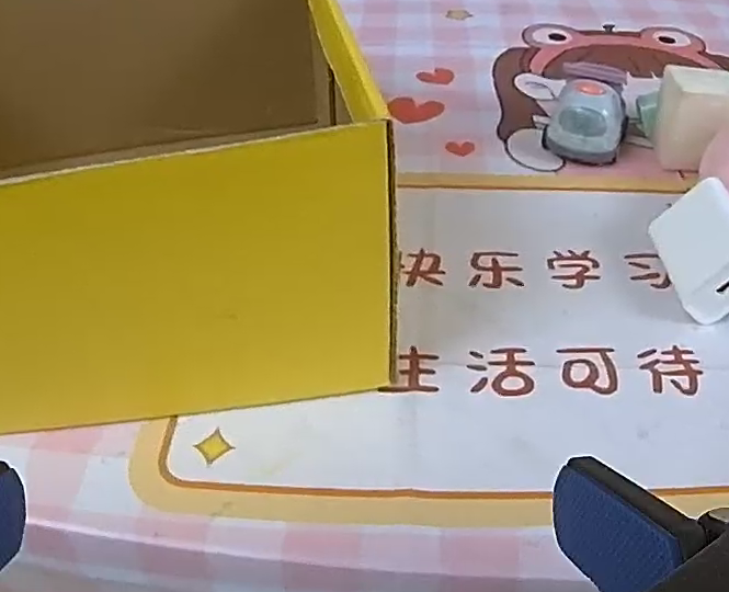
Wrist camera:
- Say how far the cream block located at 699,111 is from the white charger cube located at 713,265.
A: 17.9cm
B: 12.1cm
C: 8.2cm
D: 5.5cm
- B
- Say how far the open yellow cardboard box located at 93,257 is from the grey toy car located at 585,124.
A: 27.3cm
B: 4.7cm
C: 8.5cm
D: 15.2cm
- A
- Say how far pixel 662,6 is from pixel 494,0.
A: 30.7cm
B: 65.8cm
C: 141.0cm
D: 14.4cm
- D
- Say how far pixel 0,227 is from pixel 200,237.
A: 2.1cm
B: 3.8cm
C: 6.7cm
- C
